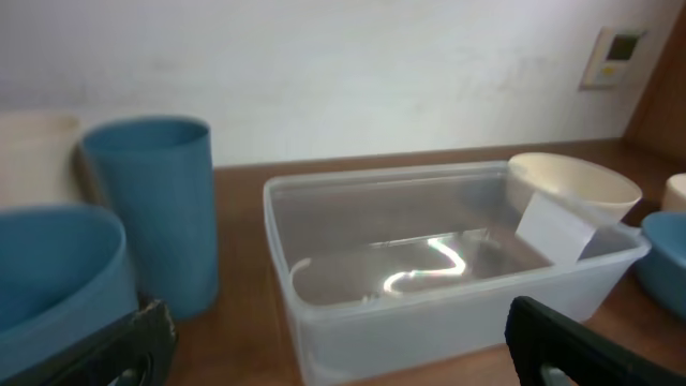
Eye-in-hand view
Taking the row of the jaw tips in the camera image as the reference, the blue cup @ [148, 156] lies above it.
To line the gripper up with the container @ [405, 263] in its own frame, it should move 7.2 cm right and 18.2 cm down.
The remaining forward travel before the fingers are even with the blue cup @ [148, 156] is 14.7 cm.
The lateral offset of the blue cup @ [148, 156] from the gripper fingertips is 13.0 cm left.
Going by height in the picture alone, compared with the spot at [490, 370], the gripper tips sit higher.
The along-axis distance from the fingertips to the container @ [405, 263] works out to 26.2 cm.
